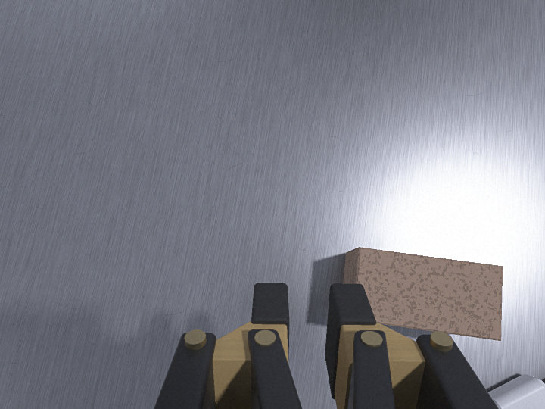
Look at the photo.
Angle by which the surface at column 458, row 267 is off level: 0 degrees
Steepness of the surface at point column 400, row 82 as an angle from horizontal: 0 degrees
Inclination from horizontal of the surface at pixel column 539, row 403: 0 degrees
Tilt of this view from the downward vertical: 11 degrees
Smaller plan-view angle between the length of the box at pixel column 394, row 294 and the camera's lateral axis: 8 degrees
